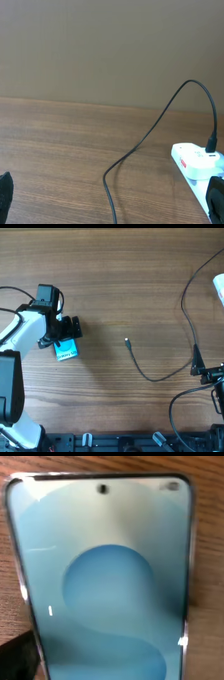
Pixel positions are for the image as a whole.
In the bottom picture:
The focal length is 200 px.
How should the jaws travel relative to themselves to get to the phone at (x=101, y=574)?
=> left 15 millimeters, then up 32 millimeters, then forward 7 millimeters
